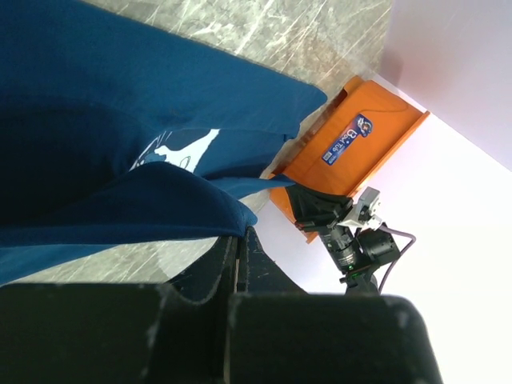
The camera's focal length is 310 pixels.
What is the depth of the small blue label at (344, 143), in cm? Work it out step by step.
Physical size ~ 12.0 cm
Endpoints: (326, 162), (368, 119)
Size in pixels = sqrt((368 - 326)**2 + (162 - 119)**2) = 60 px
Distance = focal length * physical size / size in pixels = 310 * 12.0 / 60 = 62.0 cm
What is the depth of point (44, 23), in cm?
14.6
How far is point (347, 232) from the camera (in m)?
0.575
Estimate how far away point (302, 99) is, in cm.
48.1
